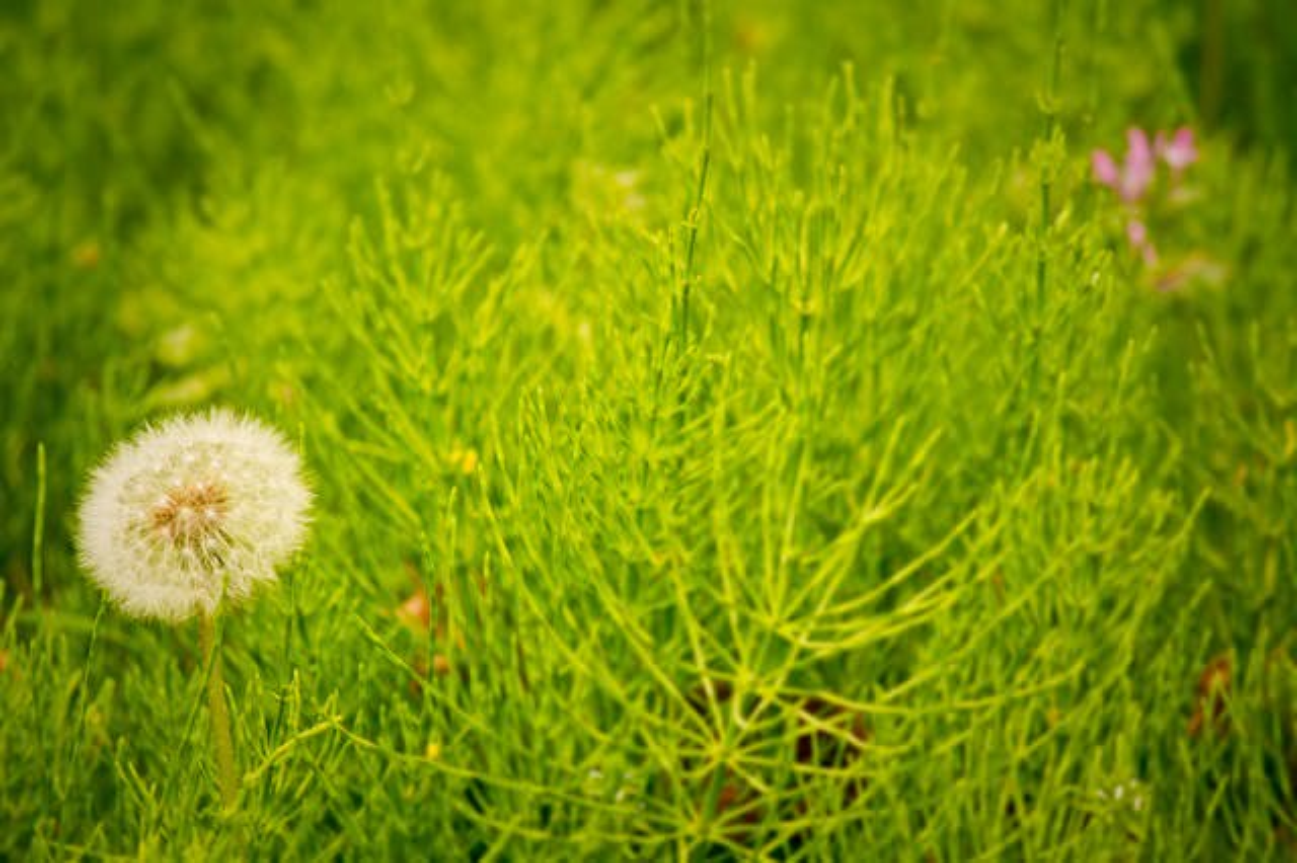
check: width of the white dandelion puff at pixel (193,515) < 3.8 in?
Yes.
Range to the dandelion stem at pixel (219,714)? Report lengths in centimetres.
34.3
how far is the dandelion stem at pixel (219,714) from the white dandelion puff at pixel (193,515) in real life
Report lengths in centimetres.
3.7
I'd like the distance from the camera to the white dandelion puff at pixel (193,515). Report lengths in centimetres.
35.0
